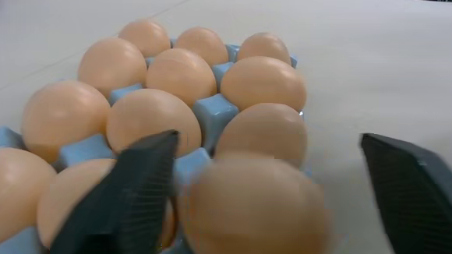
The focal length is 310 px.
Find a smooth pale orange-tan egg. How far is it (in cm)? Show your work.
Pixel: (179, 72)
Edges: (153, 62), (216, 90)
Apparent size = sqrt((216 - 153)**2 + (90 - 62)**2) = 69 px
True size ~ 4.0 cm
Distance = focal length * true size / apparent size = 310 * 4.0 / 69 = 18.0 cm
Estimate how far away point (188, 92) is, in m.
0.17
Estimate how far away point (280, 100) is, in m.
0.17
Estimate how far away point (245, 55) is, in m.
0.21
